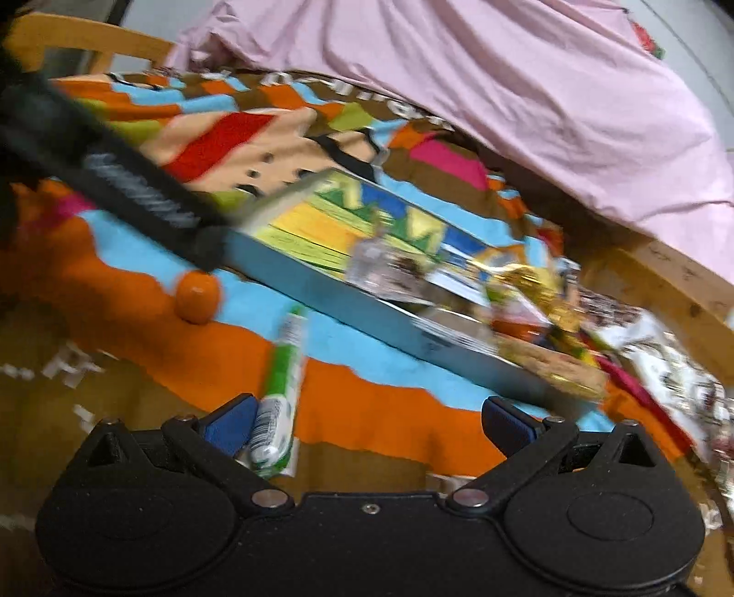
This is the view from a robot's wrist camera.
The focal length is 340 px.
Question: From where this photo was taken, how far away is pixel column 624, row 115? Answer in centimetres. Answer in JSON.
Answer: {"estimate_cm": 47.6}

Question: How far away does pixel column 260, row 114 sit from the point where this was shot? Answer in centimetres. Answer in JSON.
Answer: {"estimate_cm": 38.9}

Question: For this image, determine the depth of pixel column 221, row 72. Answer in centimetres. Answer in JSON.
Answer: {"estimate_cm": 52.3}

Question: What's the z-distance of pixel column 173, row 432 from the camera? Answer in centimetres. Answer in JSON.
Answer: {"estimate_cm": 7.5}

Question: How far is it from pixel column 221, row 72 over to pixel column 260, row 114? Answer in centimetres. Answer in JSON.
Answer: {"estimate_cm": 30.6}

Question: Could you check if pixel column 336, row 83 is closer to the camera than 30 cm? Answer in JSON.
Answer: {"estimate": false}

